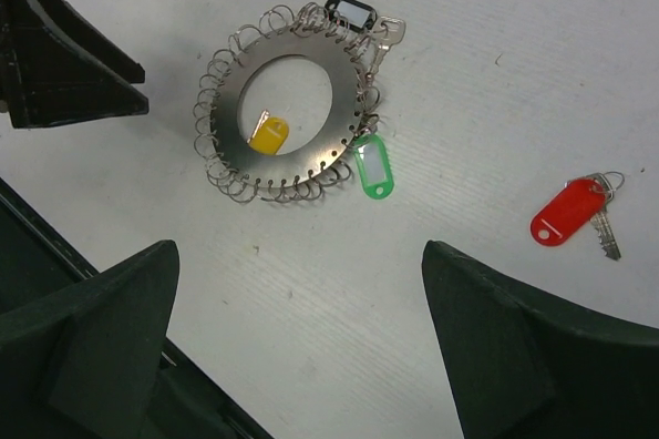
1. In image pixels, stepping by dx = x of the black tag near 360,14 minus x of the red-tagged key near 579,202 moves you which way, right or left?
left
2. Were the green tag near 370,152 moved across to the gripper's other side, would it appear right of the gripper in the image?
no
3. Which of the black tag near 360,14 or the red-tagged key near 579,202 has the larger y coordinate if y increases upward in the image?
the black tag
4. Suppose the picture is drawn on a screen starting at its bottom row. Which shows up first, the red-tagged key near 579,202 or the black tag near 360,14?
the red-tagged key
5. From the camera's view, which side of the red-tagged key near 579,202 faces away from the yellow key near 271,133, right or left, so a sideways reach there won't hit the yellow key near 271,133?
right
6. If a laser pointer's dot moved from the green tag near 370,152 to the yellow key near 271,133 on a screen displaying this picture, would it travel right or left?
left
